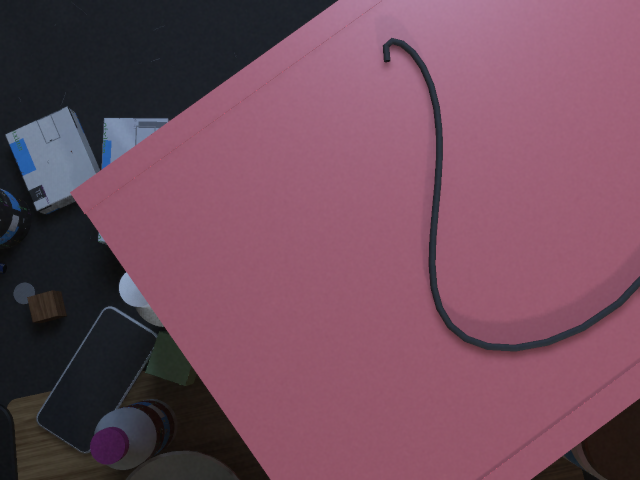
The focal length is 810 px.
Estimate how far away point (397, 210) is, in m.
0.425
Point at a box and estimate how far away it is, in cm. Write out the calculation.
Position in the image: (53, 158)
Edge pixels: (38, 120), (72, 201)
Size in the image = sqrt((72 - 38)^2 + (201 - 120)^2) = 88 px
Real size ≈ 9.2 cm
Depth = focal length * real size / size in the image = 810 * 9.2 / 88 = 84.7 cm
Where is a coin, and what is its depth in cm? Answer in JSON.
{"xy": [23, 292], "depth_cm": 85.8}
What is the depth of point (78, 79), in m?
0.883
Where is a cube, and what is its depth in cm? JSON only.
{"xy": [170, 361], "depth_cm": 80.2}
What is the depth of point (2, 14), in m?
0.895
